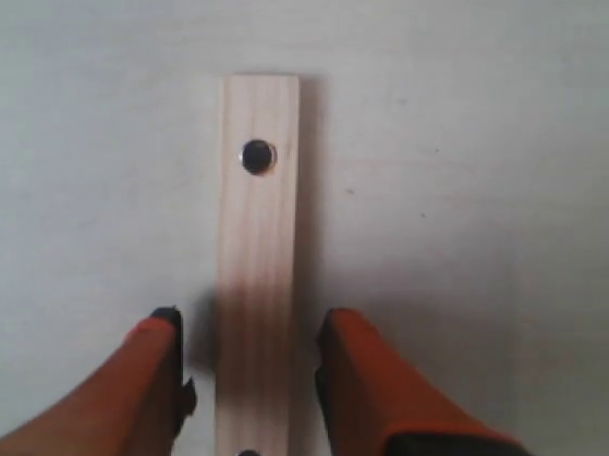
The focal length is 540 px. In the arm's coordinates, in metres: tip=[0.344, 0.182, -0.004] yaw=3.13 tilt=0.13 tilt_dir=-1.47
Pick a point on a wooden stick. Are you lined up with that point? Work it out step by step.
Wooden stick: pixel (258, 102)
Going straight down, the gripper lands at: (256, 346)
Error right in the picture ≈ -0.001 m
Error up in the picture ≈ 0.053 m
Picture right, in the arm's axes = (cos(yaw), sin(yaw)) = (cos(3.13), sin(3.13)) = (-1.000, 0.012)
Picture up, in the arm's axes = (-sin(yaw), cos(yaw)) = (-0.012, -1.000)
Move = error right × picture right + error up × picture up = -0.001 × (-1.000, 0.012) + 0.053 × (-0.012, -1.000) = (0.000, -0.053) m
Goal = tip + move = (0.344, 0.182) + (0.000, -0.053) = (0.344, 0.129) m
Distance to move = √(0.000² + (-0.053)²) = 0.053 m
Lined up (within 0.02 m)? 0.053 ≥ 0.02, so no
